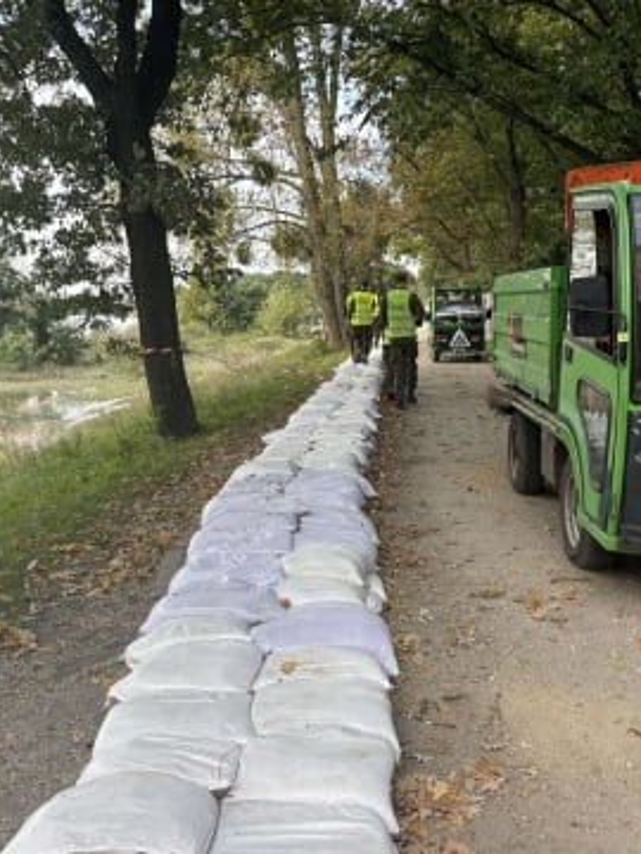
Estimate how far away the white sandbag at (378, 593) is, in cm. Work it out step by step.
Edge pixels: (372, 573), (380, 613)
True size: about 23.2 cm
Apparent size = sqrt((380 - 372)^2 + (613 - 573)^2) = 41 px
Focal length: about 900 px
Distance = focal length * true size / apparent size = 900 * 23.2 / 41 = 509.3 cm
